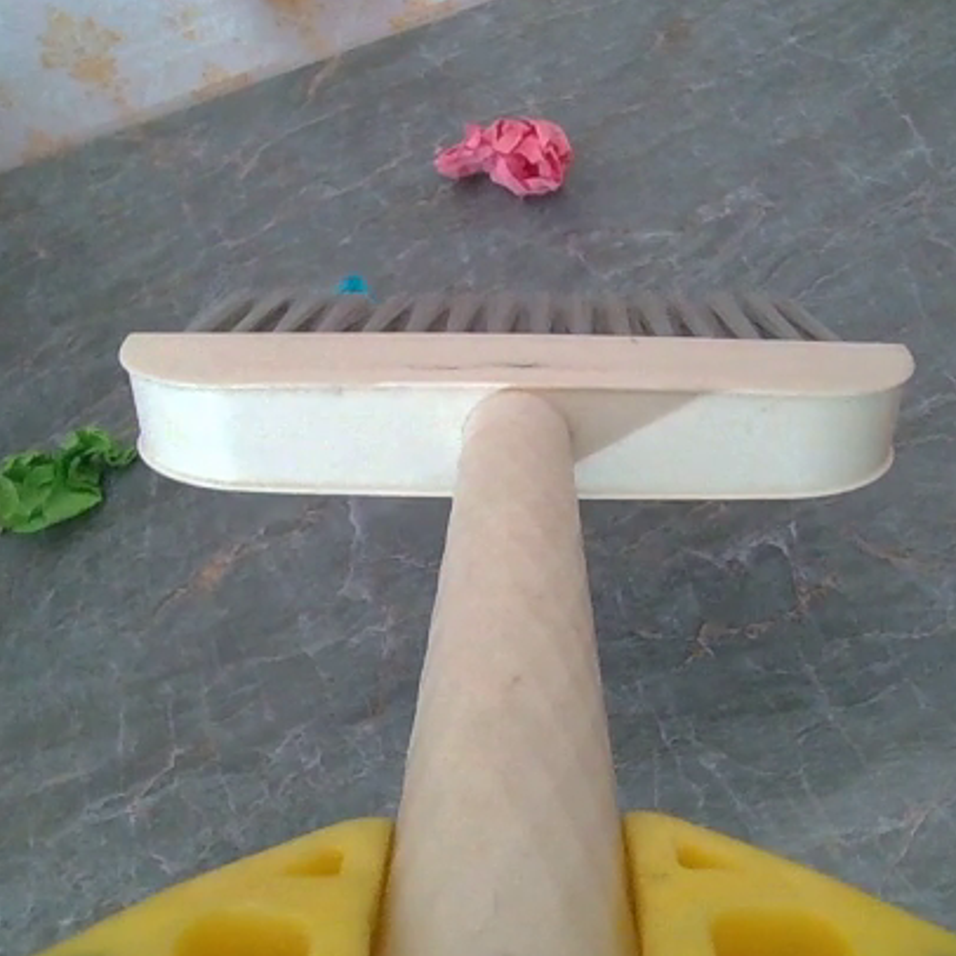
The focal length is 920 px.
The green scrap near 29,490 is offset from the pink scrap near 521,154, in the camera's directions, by 21 centimeters to the left, 14 centimeters down and 0 centimeters forward.
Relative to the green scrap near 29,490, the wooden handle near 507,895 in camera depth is closer.
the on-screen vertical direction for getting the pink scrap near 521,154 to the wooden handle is down
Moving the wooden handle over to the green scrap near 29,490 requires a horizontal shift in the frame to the left.
